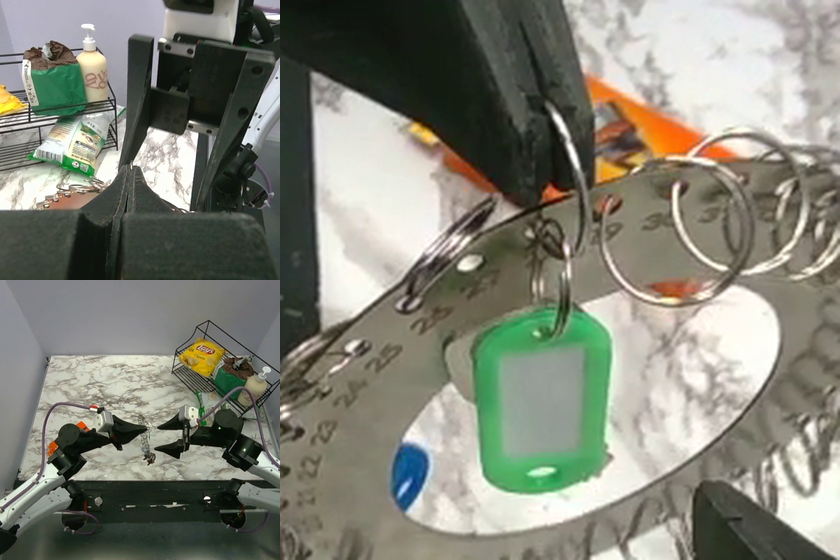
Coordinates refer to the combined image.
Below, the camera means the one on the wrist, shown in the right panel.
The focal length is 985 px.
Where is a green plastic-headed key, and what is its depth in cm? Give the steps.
Position in the image: (541, 398)
Opposite edges: (475, 400), (608, 400)
Apparent span = 608 - 475 = 133 px
Real span ≈ 2.3 cm
Depth = focal length * real span / apparent span = 985 * 2.3 / 133 = 17.0 cm
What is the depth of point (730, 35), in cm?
67.8
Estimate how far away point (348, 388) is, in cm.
16.5
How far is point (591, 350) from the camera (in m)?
0.16
